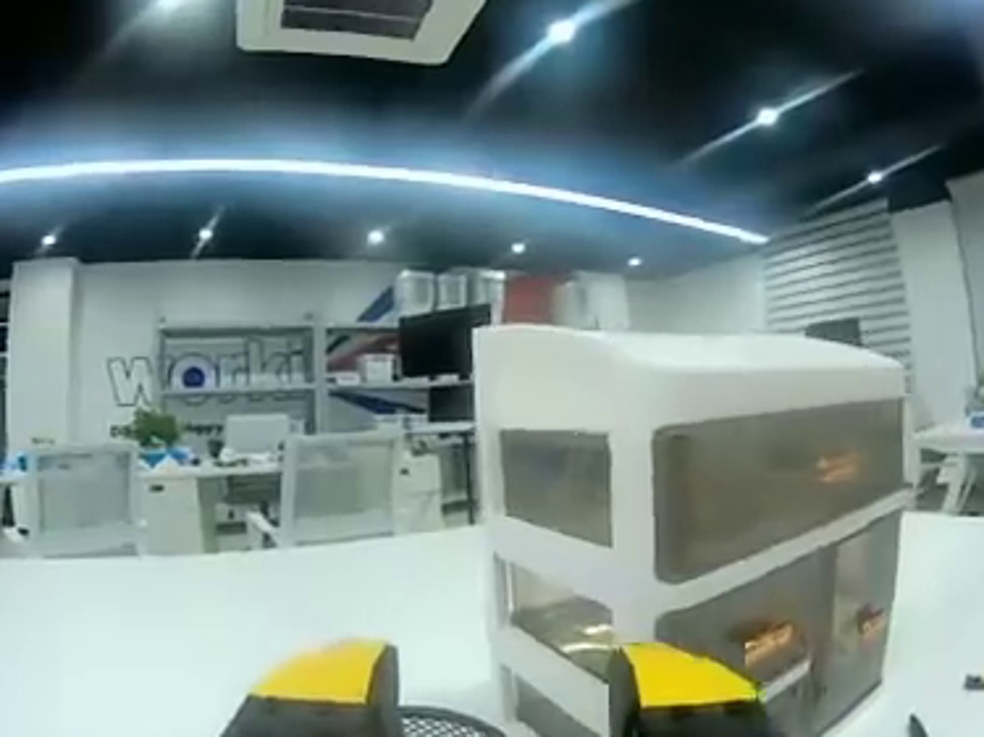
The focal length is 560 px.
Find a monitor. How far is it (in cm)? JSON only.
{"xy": [431, 337], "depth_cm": 308.4}
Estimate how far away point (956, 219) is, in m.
3.422
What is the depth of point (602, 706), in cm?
20.8
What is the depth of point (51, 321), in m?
3.647
